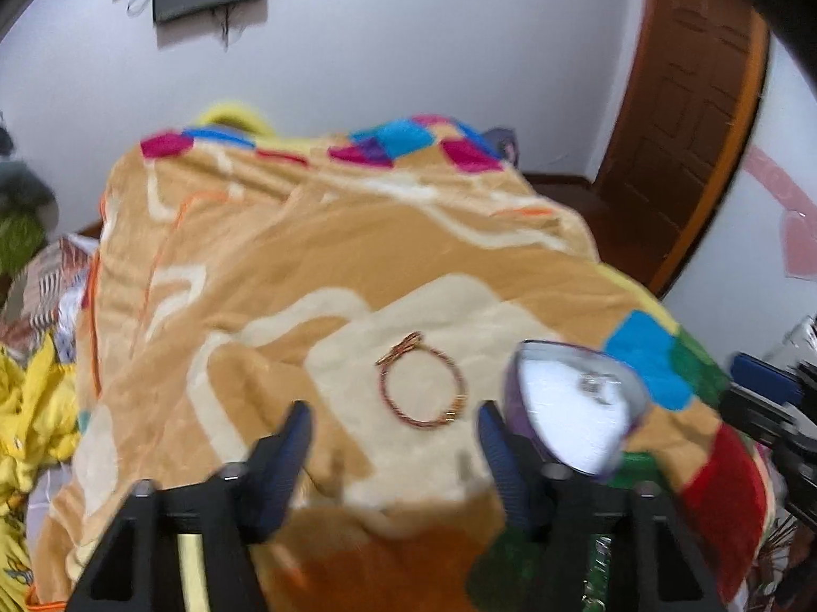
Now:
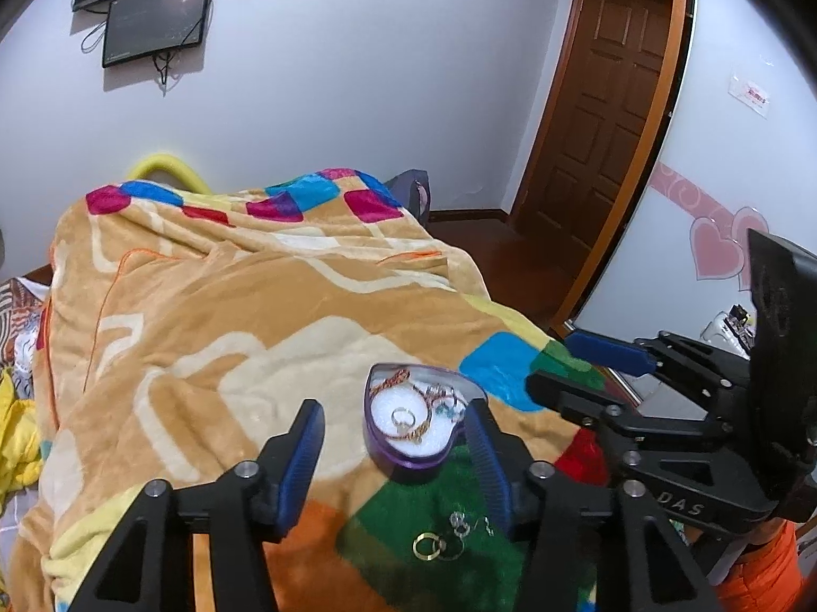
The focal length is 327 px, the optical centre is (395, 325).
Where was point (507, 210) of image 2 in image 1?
[591, 178]
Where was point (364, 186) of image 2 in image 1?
[461, 135]
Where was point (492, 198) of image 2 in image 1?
[576, 164]
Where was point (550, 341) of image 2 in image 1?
[677, 326]
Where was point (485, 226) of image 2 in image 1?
[568, 193]
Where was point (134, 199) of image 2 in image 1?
[197, 141]
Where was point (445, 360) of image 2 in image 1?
[588, 339]
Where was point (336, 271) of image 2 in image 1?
[452, 220]
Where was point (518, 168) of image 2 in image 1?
[604, 135]
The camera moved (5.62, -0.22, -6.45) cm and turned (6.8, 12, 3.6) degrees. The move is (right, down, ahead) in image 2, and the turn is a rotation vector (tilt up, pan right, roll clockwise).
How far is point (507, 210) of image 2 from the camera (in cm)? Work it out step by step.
Match in image 1: (591, 178)
Lens distortion: too large to triangulate
Estimated depth: about 209.9 cm
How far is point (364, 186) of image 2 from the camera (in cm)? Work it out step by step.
Match in image 1: (461, 135)
Lens distortion: too large to triangulate
Estimated depth: about 70.2 cm
